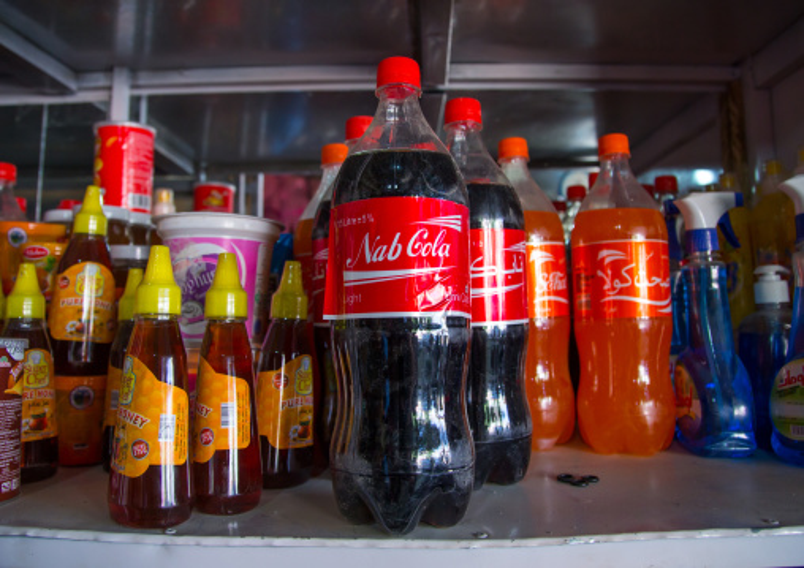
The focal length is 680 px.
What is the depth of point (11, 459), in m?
0.49
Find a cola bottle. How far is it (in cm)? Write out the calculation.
Location: (401, 318)
Opposite edges: (396, 57), (405, 532)
Span in the image = sqrt((405 - 396)^2 + (532 - 57)^2) = 475 px
True span: about 32.4 cm
Depth = focal length * true span / span in the image = 680 * 32.4 / 475 = 46.4 cm
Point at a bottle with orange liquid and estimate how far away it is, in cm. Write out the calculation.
Location: (622, 312)
Opposite edges: (613, 135), (629, 451)
Span in the image = sqrt((629 - 613)^2 + (451 - 135)^2) = 316 px
True span: about 30.3 cm
Depth = focal length * true span / span in the image = 680 * 30.3 / 316 = 65.2 cm
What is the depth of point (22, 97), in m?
0.88
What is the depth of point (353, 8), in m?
0.73
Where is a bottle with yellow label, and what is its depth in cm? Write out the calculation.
Location: (152, 410)
Opposite edges: (149, 527), (159, 246)
Span in the image = sqrt((159 - 149)^2 + (527 - 246)^2) = 281 px
True span: about 18.8 cm
Depth = focal length * true span / span in the image = 680 * 18.8 / 281 = 45.5 cm
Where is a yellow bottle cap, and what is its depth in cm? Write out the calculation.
Location: (159, 285)
Opposite edges: (157, 312), (160, 246)
Span in the image = sqrt((160 - 157)^2 + (312 - 246)^2) = 66 px
True span: about 4.7 cm
Depth = focal length * true span / span in the image = 680 * 4.7 / 66 = 48.4 cm
